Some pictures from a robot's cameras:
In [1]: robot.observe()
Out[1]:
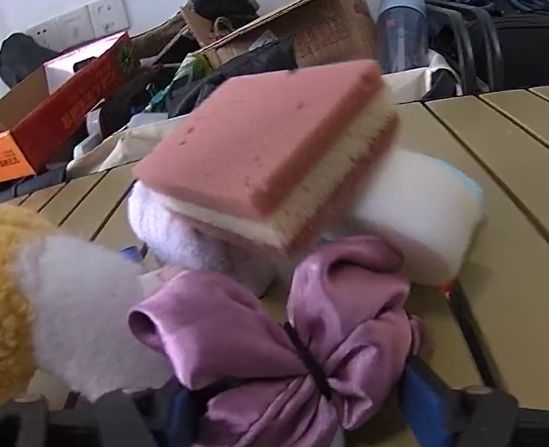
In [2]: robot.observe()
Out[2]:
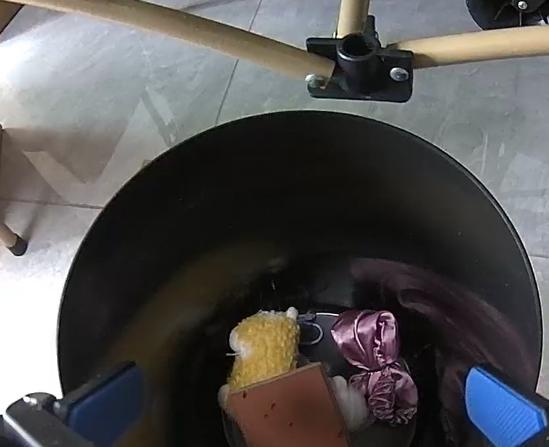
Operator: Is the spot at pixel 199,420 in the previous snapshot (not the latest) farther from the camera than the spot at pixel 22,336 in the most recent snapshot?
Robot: no
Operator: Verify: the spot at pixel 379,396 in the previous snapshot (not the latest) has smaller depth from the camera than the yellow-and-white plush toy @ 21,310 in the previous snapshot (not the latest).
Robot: yes
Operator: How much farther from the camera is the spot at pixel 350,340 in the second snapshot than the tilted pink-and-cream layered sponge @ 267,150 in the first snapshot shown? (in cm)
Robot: 24.2cm
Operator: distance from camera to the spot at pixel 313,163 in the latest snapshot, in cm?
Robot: 28.4cm
